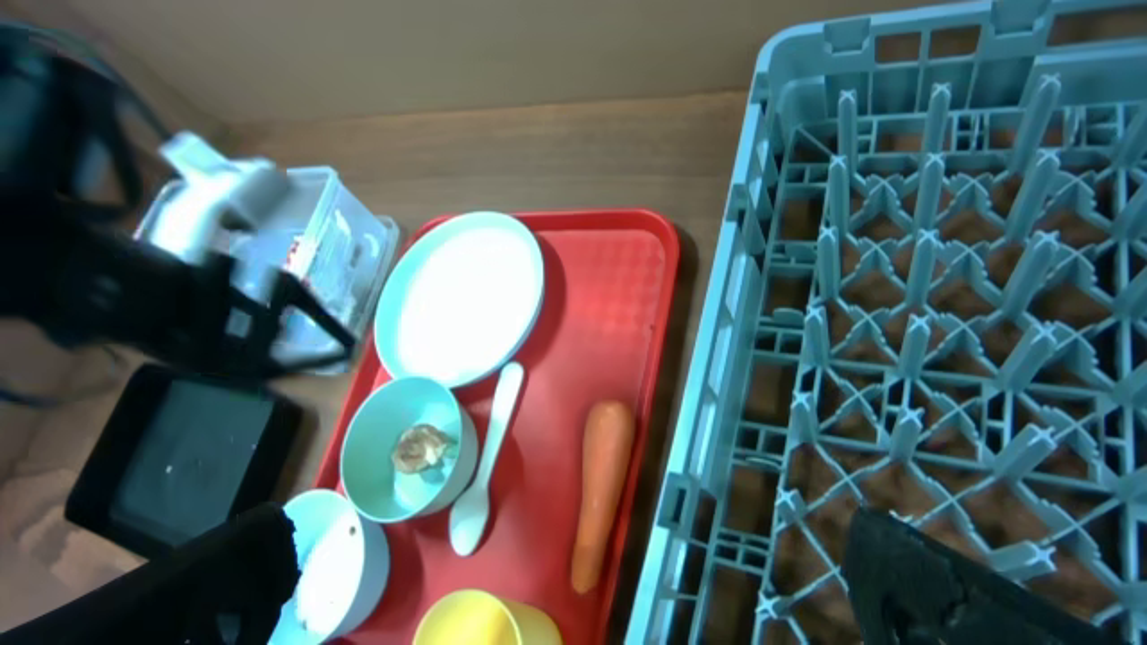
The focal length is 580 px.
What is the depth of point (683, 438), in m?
0.32
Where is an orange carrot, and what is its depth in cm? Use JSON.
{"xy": [606, 447], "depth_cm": 40.6}
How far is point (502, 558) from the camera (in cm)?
43.6
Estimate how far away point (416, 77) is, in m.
0.66
